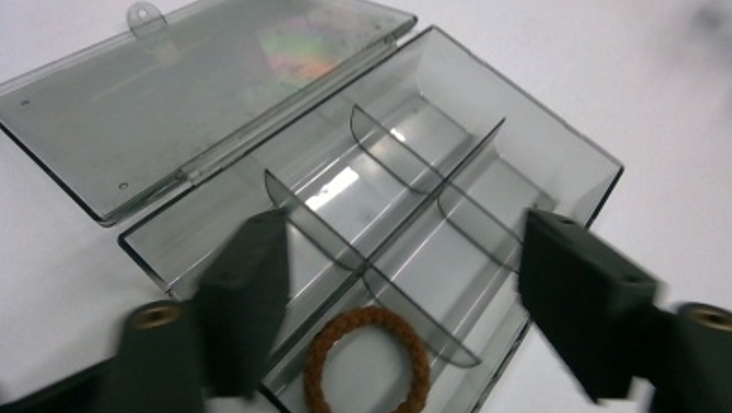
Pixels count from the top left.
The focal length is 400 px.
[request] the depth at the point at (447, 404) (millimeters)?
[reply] Approx. 174 millimeters
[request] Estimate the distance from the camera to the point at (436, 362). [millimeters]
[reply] Approx. 179 millimeters
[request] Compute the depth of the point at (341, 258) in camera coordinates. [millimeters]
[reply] Approx. 186 millimeters
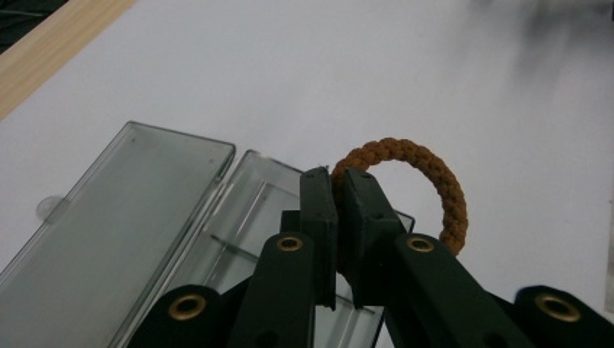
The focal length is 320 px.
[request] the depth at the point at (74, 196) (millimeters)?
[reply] Approx. 248 millimeters
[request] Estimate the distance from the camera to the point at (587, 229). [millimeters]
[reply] Approx. 252 millimeters
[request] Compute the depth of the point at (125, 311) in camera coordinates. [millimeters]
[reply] Approx. 183 millimeters
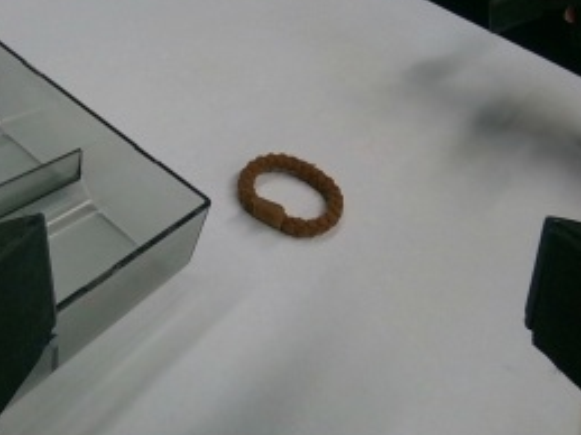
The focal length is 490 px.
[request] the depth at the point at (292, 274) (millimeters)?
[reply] Approx. 217 millimeters
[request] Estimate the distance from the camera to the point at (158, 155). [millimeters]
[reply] Approx. 239 millimeters
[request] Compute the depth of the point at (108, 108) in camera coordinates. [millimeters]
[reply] Approx. 251 millimeters
